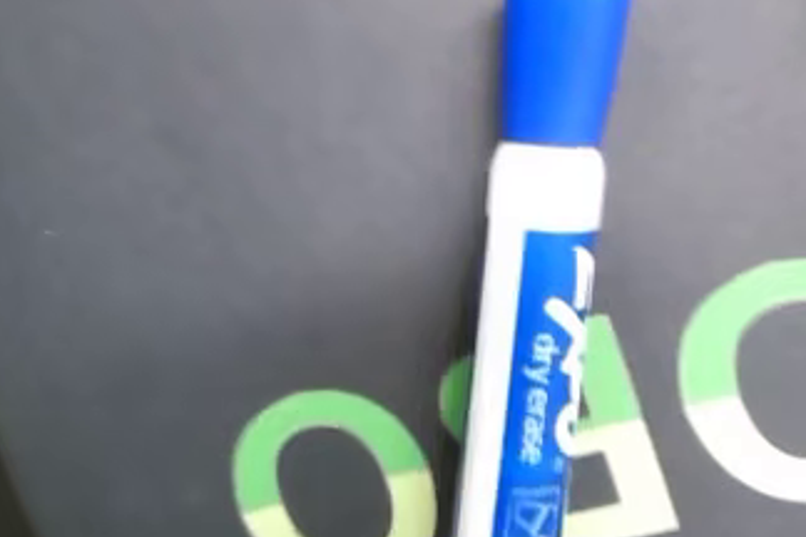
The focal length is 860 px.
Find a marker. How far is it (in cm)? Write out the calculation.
Position in the image: (563, 11)
Edges: (478, 324), (582, 334)
Size in pixels = √((582 - 478)² + (334 - 324)²) = 104 px
Real size ≈ 1.5 cm
Distance = focal length × real size / size in pixels = 860 × 1.5 / 104 = 12.4 cm
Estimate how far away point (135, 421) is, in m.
0.163
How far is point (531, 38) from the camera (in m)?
0.119
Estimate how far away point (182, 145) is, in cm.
14.9
